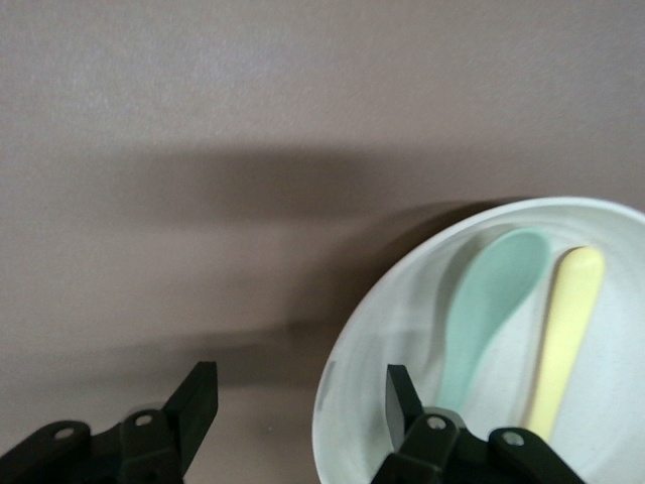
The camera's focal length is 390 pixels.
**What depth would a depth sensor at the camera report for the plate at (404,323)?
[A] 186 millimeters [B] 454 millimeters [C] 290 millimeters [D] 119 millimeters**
[A]

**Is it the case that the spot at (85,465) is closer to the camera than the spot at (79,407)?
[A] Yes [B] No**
[A]

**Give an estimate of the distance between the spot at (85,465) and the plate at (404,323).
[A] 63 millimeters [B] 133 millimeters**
[B]

